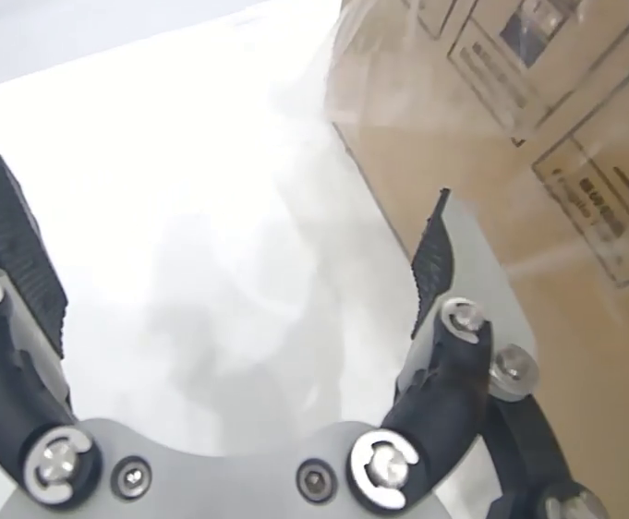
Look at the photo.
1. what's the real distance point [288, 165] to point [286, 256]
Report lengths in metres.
0.048 metres
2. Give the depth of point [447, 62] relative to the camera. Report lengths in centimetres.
12.7 centimetres
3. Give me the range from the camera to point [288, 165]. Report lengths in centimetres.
22.7 centimetres
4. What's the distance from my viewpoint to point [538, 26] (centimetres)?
9.7 centimetres
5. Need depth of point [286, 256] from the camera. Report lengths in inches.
8.4 inches
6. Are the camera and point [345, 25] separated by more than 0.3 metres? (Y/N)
N
